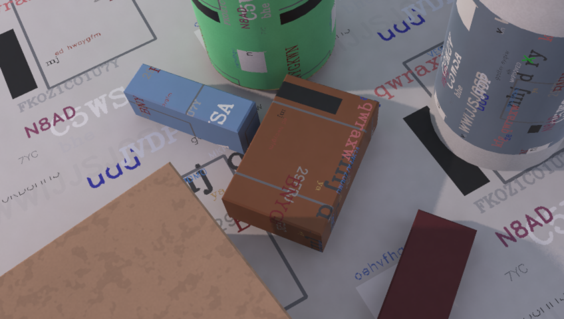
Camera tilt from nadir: 29 degrees
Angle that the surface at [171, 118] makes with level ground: 90 degrees
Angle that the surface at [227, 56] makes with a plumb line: 0 degrees
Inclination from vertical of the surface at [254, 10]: 0 degrees
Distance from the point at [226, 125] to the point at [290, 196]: 4.4 cm
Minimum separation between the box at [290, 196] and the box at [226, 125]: 0.7 cm
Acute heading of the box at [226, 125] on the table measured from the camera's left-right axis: 25 degrees
